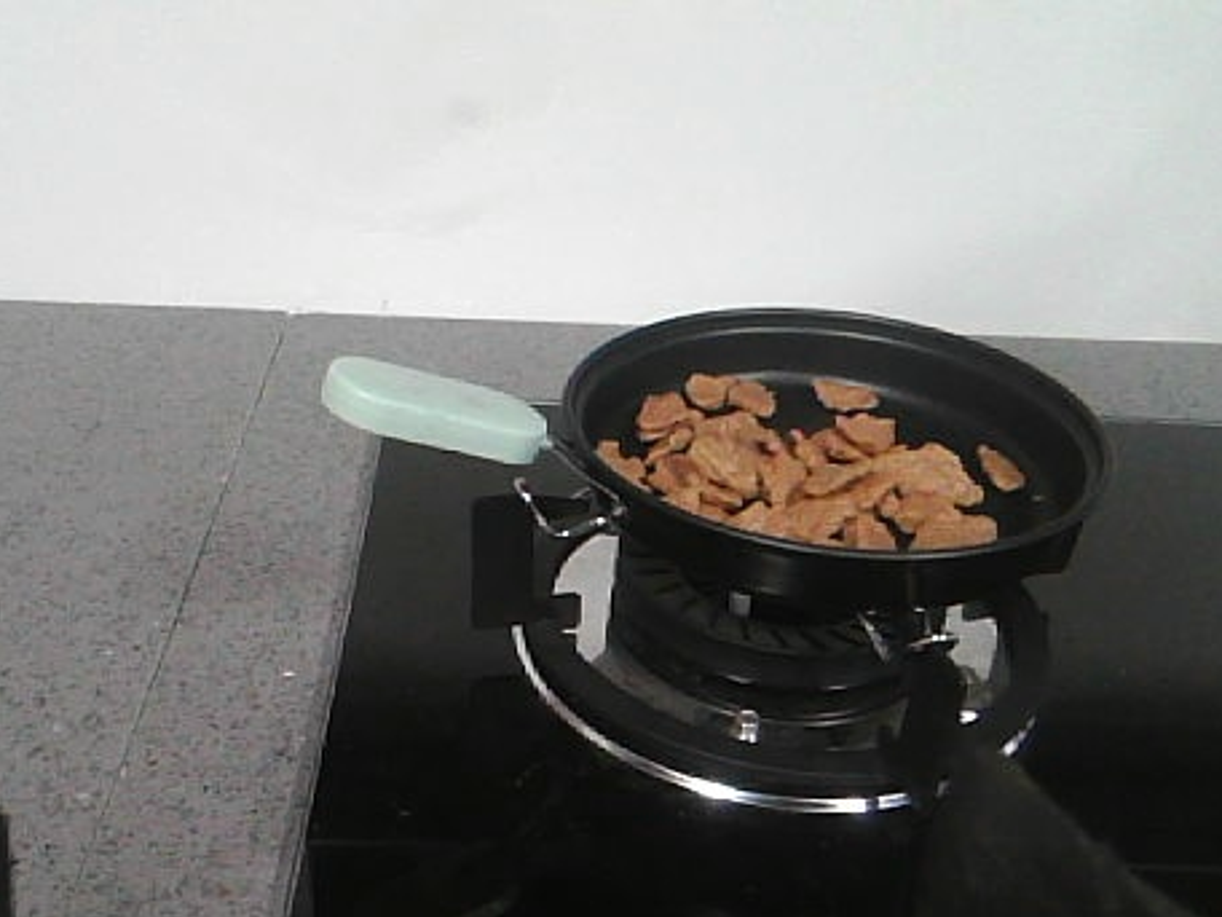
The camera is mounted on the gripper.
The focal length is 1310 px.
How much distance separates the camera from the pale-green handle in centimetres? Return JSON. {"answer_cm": 34.7}
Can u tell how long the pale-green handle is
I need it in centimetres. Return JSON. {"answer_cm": 6.3}
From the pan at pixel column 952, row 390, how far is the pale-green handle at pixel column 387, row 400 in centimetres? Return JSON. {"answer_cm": 21.1}
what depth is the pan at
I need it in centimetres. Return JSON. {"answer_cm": 45.0}
